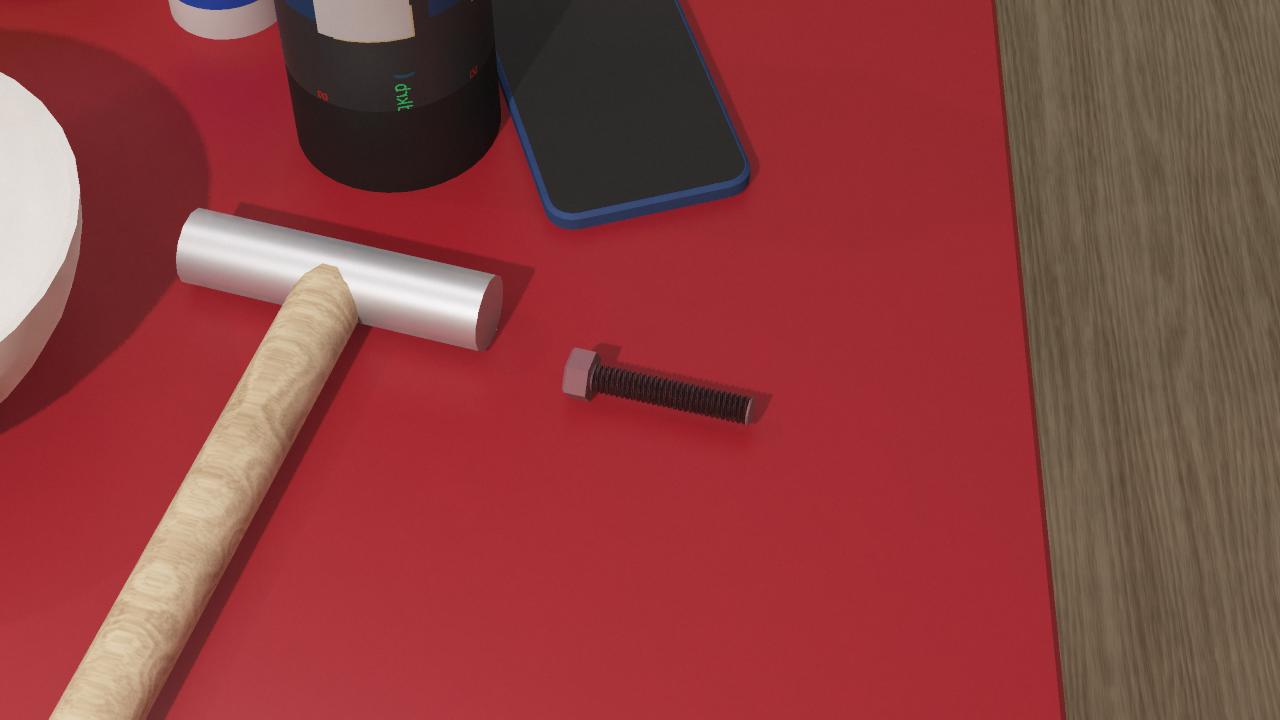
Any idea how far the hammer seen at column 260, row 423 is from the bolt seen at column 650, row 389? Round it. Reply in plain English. They're about 0.13 m apart.
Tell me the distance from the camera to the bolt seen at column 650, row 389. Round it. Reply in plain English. Estimated at 0.82 m.
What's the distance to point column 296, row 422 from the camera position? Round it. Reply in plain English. Maybe 0.81 m.
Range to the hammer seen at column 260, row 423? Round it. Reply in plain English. 0.80 m, roughly.
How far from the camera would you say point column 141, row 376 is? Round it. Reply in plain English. It's about 0.84 m away.
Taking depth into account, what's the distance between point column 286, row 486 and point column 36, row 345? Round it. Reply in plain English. They're about 0.09 m apart.
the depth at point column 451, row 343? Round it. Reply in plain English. It's about 0.84 m away.
